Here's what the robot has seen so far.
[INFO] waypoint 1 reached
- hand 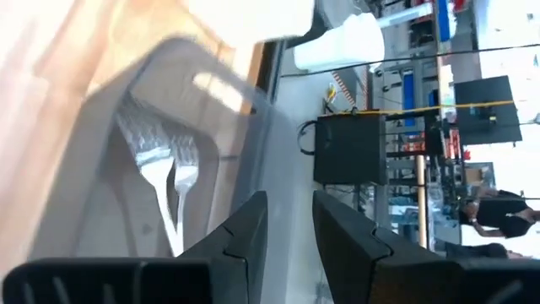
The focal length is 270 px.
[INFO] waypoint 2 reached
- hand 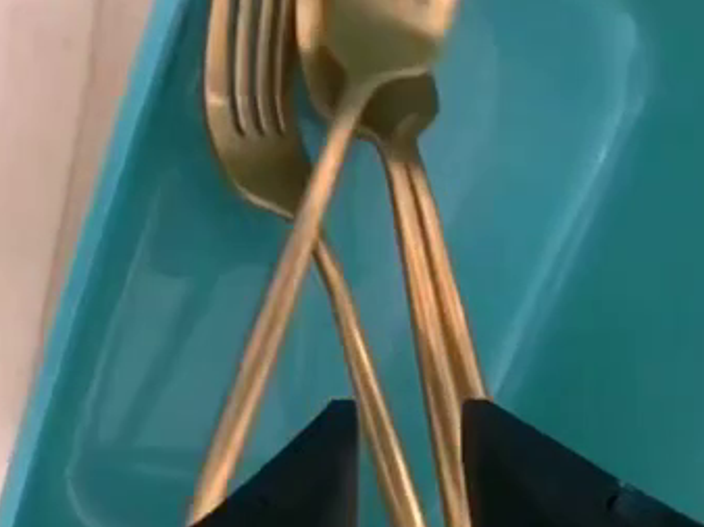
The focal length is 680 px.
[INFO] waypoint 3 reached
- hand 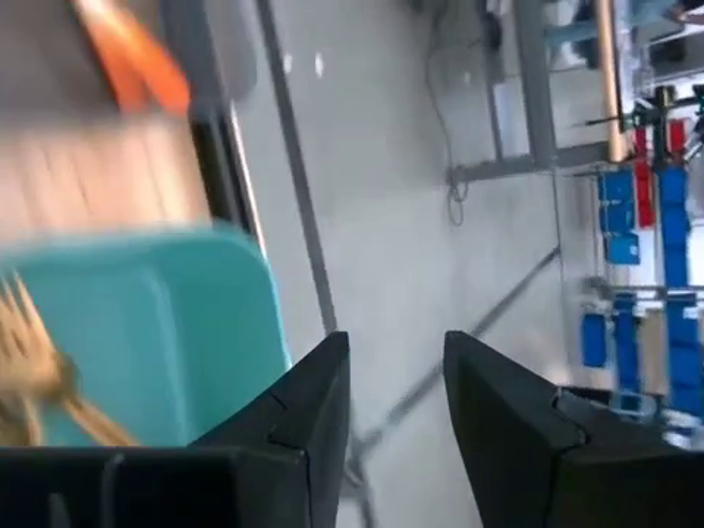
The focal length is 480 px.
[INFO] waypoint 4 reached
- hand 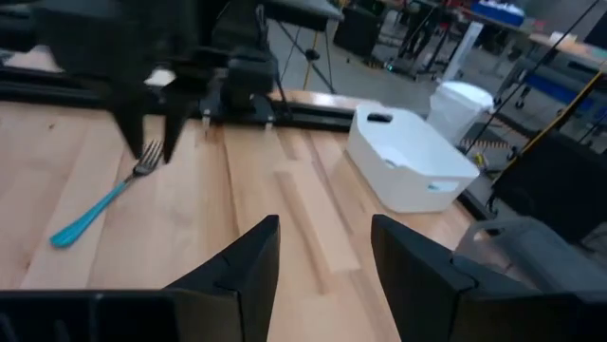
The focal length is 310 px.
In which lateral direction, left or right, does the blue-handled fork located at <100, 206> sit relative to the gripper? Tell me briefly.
Confirmed: left.
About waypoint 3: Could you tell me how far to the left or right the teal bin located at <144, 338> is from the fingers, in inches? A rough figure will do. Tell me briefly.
5 inches left, roughly.
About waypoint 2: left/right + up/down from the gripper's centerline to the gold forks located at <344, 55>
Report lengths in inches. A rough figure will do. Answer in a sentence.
Jog 0 inches left and 2 inches up.
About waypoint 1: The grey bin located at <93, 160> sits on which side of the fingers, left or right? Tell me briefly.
The grey bin located at <93, 160>? left.
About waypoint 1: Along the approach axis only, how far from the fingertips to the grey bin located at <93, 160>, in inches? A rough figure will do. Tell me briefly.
2 inches from the fingertips.
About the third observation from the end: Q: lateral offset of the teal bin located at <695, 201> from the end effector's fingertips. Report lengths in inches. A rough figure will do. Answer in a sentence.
It comes to 3 inches right.
